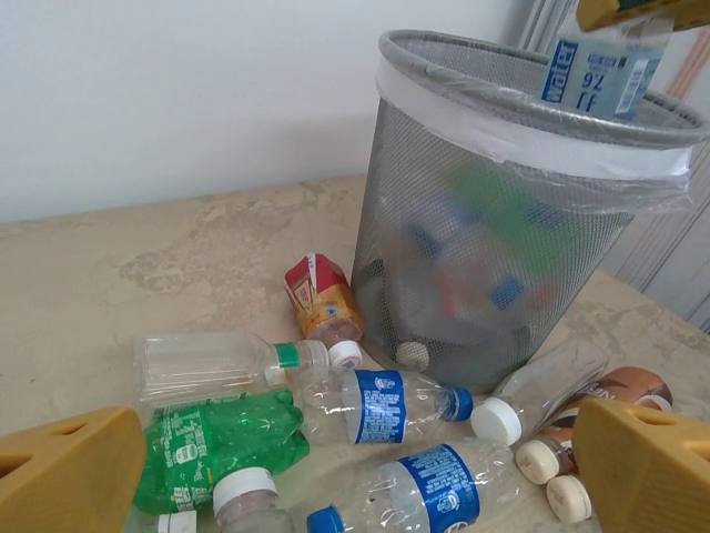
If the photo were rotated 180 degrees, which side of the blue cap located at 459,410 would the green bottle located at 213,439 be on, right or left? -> Right.
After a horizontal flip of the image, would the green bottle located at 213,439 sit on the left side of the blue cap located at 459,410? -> No.
